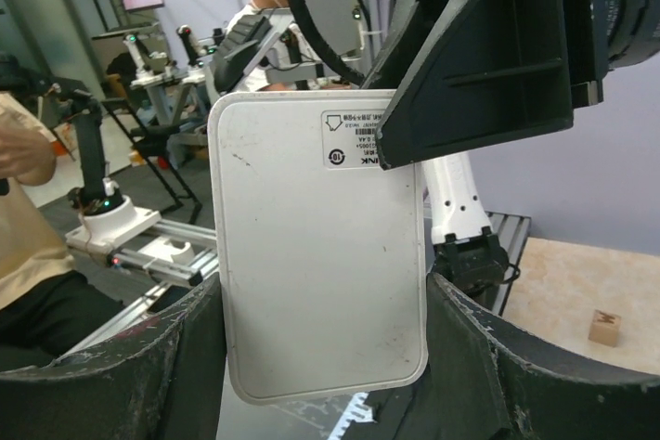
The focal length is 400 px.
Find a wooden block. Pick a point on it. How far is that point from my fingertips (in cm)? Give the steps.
Where the fingertips would meet: pixel (334, 281), depth ~ 14.9 cm
Wooden block: pixel (605, 325), depth ~ 50.1 cm
Forward = object depth - fingertip depth = 50.1 - 14.9 = 35.2 cm
Right of the fingertips ~ 33.3 cm
Down from the fingertips ~ 10.5 cm
Straight-line distance = sqrt(forward**2 + right**2 + down**2) = sqrt(35.2**2 + 33.3**2 + 10.5**2) = 49.6 cm
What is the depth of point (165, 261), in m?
0.792
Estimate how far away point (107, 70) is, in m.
2.822
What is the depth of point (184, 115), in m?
2.800
